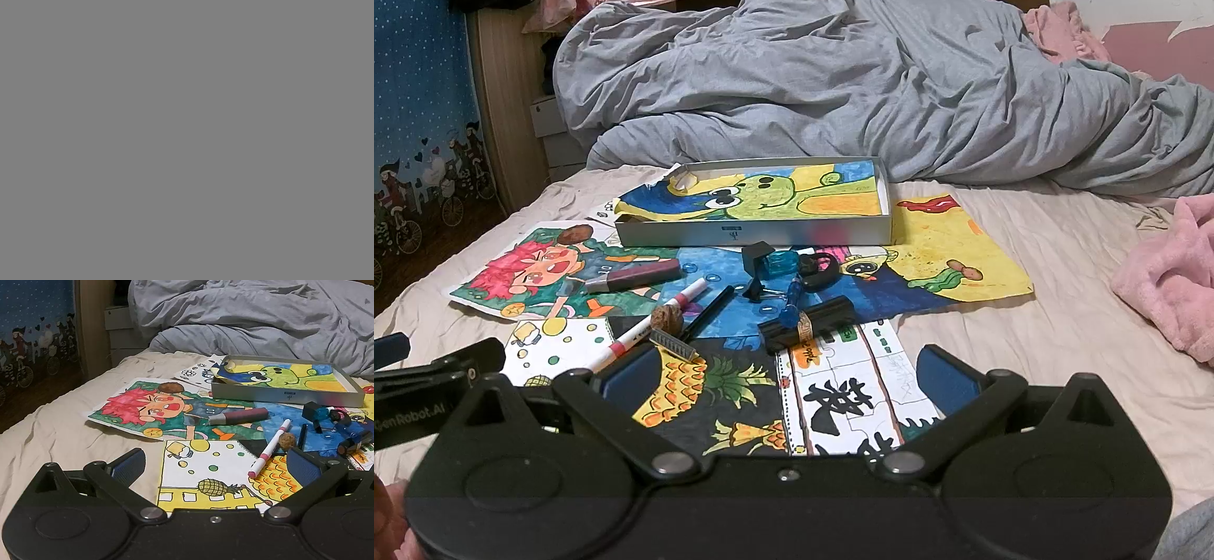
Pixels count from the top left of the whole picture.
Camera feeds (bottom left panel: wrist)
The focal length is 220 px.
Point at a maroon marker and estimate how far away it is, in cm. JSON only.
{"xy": [238, 416], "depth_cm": 39.1}
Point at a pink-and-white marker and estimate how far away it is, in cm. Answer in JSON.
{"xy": [269, 447], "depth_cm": 30.4}
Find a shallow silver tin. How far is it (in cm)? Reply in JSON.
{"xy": [287, 398], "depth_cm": 45.3}
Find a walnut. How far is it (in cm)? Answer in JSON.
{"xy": [287, 440], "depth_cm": 30.3}
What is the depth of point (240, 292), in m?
0.696
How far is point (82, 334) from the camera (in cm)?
88.7
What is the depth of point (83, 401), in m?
0.450
